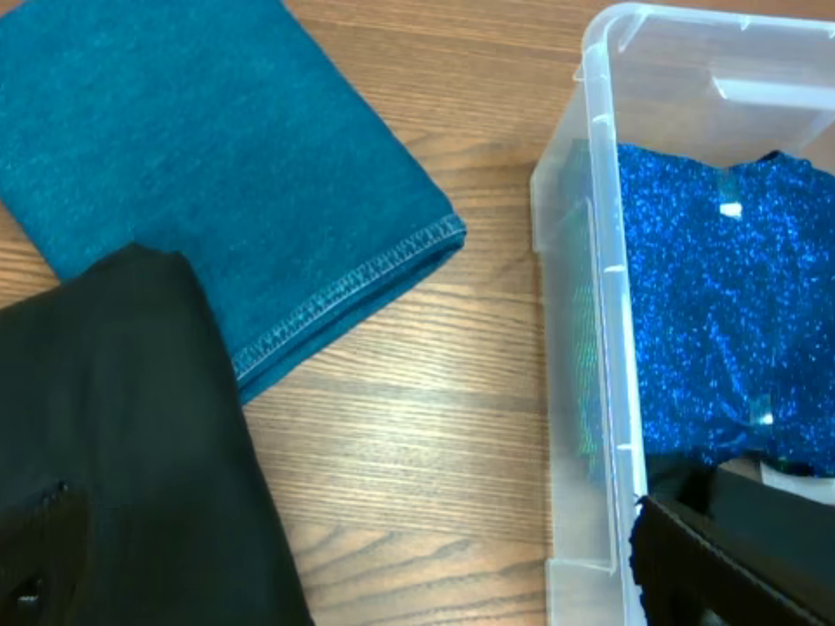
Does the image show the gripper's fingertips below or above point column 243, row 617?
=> Above.
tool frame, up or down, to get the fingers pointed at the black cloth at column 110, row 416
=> Down.
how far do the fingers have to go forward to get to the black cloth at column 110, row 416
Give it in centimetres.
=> ~16.5 cm.
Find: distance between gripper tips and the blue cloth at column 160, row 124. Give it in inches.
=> ~12.7 in.
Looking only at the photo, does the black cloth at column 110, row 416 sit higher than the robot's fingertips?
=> Yes.
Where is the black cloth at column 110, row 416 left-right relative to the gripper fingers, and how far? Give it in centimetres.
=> 12.7 cm to the left.
